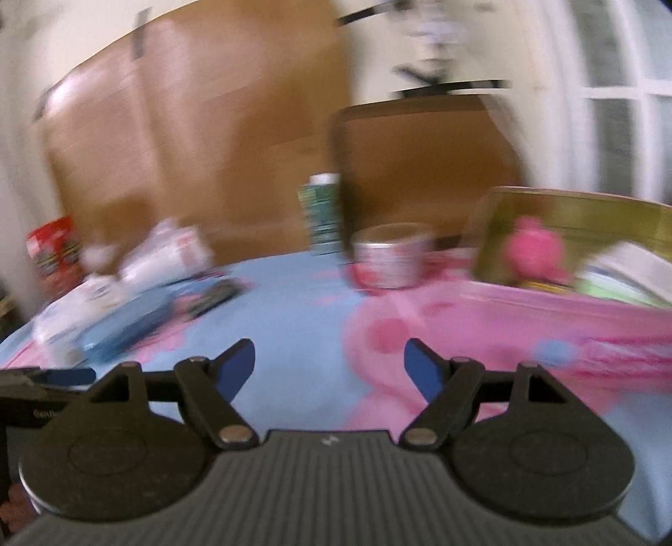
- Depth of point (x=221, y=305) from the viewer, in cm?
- About 40.6 cm from the camera.
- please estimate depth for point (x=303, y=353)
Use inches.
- It's about 11.1 in away.
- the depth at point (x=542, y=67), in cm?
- I'd say 43.6 cm.
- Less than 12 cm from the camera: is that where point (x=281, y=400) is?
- No.
